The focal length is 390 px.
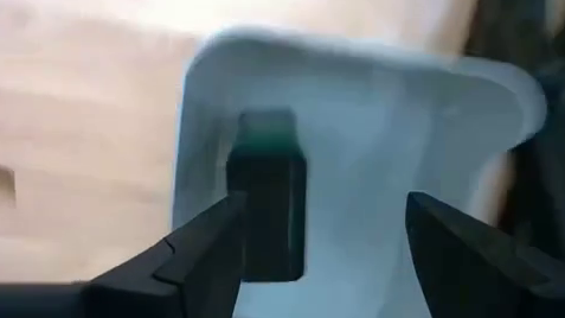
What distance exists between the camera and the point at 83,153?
0.765 feet

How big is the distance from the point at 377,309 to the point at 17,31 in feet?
0.922

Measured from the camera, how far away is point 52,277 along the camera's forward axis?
0.259 metres

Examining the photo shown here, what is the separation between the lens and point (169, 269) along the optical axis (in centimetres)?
6.3

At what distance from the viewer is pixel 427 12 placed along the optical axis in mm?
211

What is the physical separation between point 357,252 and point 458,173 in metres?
0.085

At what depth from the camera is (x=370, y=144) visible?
0.760ft

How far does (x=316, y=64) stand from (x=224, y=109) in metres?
0.060

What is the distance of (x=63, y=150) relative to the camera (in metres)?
0.232

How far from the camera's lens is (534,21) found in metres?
0.183

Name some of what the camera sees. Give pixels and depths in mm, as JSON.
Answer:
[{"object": "pale translucent tray", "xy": [456, 138], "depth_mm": 216}]

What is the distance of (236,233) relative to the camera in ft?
0.294

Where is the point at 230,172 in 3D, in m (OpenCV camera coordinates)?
(-0.020, 0.005, 0.152)

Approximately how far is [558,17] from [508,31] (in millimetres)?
35

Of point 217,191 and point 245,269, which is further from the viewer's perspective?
point 217,191

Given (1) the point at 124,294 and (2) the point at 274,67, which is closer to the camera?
(1) the point at 124,294

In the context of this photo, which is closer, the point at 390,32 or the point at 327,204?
the point at 390,32

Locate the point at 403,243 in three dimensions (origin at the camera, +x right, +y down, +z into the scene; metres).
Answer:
(0.080, 0.056, 0.254)
